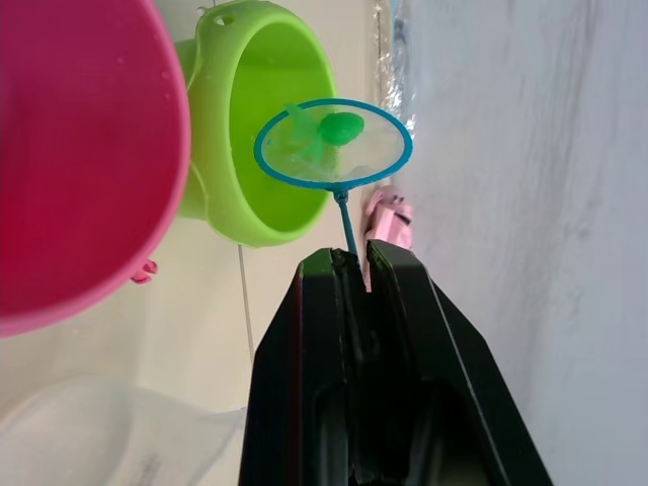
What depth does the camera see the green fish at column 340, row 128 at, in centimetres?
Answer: About 19.9 cm.
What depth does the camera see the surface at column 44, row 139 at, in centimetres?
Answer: About 16.3 cm.
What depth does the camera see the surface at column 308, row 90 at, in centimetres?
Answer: About 23.4 cm.
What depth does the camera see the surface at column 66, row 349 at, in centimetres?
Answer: About 21.7 cm.
